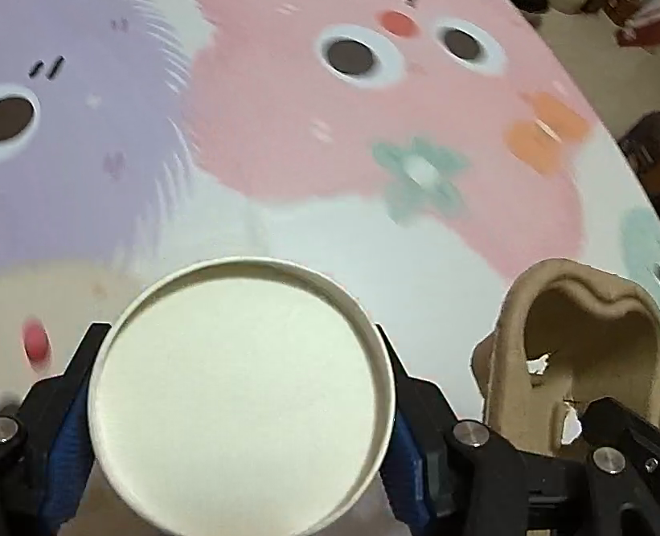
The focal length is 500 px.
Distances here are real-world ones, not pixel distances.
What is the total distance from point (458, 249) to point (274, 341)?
0.720 ft

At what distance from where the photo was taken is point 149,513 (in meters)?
0.07

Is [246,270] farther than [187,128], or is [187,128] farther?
[187,128]

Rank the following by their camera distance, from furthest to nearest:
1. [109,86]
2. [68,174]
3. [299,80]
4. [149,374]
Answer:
[299,80], [109,86], [68,174], [149,374]

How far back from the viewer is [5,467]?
6.1 cm

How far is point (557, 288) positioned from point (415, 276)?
0.14 m

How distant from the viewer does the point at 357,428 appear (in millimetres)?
86

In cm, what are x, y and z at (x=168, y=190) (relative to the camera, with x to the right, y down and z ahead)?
(-8.8, -4.3, 26.0)

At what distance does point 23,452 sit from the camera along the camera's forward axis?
6.6 cm

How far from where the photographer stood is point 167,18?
31.2 centimetres

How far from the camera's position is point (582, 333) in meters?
0.15

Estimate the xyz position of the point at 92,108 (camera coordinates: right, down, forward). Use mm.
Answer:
(-144, -97, 267)

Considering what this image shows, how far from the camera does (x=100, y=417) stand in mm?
80

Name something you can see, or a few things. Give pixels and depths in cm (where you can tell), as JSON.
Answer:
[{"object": "carrier", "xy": [585, 351]}, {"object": "paper cup", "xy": [239, 403], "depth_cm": 8.5}, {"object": "table", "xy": [312, 231], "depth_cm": 27.2}]

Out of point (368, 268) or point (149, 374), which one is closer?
point (149, 374)

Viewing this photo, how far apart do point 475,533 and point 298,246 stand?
21.5 centimetres

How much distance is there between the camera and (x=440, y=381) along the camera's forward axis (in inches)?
10.13
